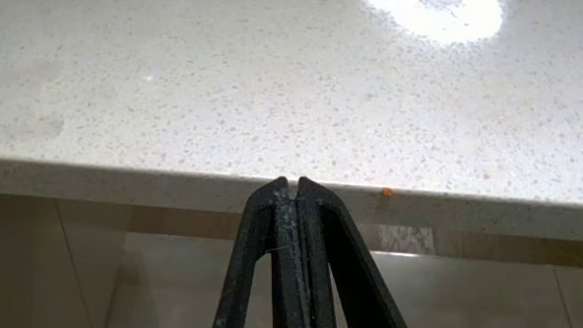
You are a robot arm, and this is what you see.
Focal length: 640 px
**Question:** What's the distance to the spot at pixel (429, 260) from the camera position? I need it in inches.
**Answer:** 59.1 inches

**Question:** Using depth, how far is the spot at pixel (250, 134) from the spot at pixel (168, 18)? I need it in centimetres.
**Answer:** 16.5 centimetres

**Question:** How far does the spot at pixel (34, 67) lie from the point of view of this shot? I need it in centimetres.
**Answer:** 50.4 centimetres

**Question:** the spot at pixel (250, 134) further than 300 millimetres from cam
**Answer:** yes

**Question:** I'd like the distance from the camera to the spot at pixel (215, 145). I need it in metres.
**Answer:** 0.459 metres

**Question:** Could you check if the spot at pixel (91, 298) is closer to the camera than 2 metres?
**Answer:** yes

